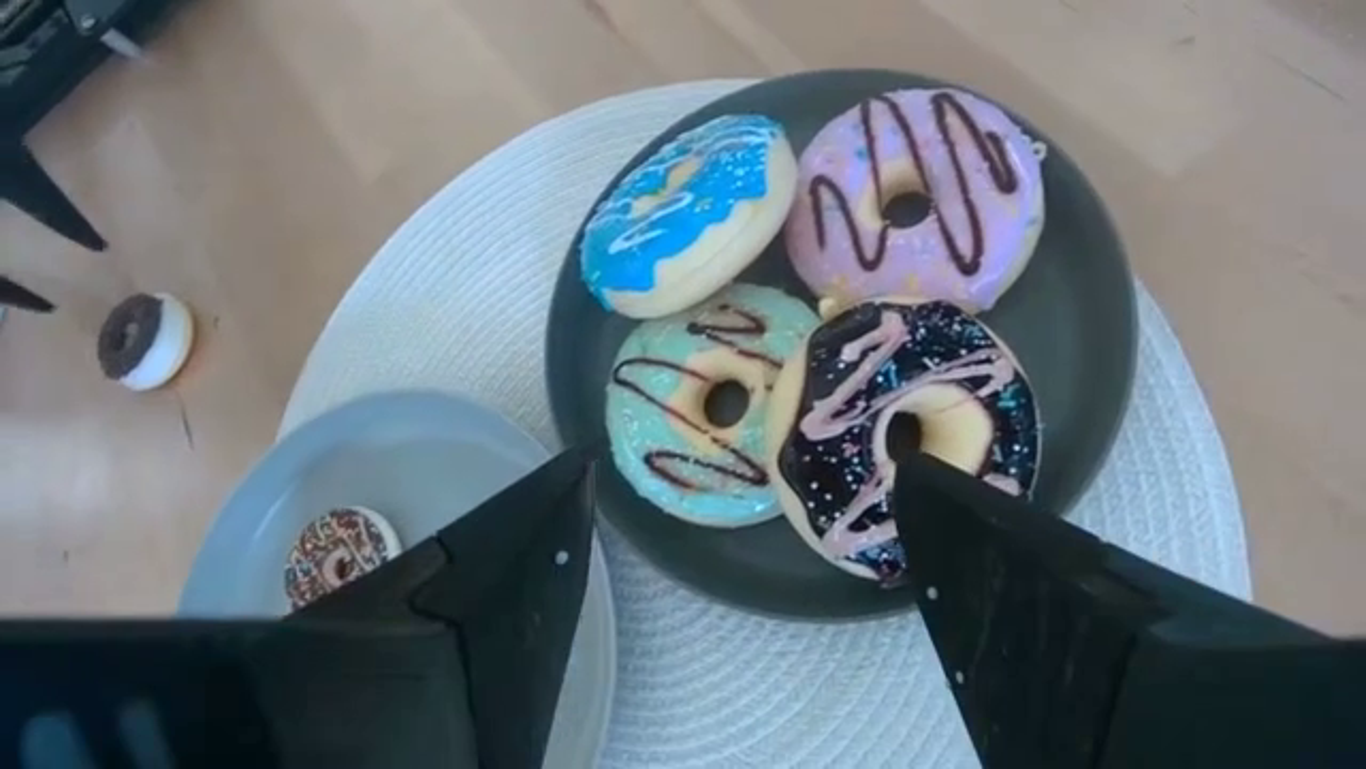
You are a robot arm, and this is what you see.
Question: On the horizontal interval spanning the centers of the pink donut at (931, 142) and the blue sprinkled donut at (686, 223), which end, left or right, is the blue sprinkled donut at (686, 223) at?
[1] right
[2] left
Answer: 2

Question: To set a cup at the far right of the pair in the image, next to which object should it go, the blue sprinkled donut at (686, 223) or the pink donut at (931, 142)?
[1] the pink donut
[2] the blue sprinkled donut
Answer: 1

